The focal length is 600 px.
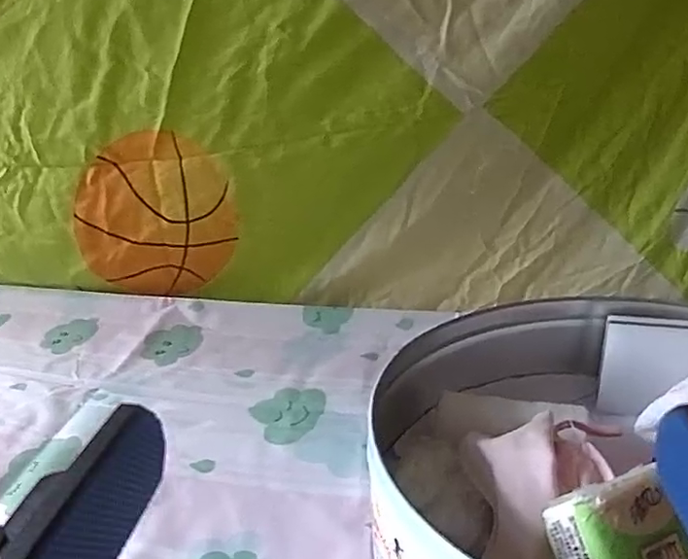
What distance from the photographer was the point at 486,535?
0.700ft

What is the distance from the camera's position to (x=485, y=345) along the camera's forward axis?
32.0 cm

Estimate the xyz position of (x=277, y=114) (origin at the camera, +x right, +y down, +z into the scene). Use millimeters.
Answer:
(-51, -121, 426)

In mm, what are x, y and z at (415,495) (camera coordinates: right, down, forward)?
(27, 87, 228)

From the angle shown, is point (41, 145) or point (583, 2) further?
point (41, 145)

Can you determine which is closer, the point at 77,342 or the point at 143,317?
the point at 77,342

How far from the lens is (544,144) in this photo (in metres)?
0.441

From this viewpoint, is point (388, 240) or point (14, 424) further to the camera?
point (388, 240)

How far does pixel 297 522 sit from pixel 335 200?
0.265 meters

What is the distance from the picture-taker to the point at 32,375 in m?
0.379

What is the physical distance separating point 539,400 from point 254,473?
0.170 metres

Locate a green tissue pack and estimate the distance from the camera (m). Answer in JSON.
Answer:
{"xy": [630, 558], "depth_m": 0.151}

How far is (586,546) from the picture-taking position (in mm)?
159

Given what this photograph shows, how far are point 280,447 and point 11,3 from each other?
1.343ft

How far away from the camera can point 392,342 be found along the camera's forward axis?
0.446 metres

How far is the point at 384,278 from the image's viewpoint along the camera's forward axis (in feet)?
1.620

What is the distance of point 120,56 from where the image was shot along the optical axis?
414 mm

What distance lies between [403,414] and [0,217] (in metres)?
0.410
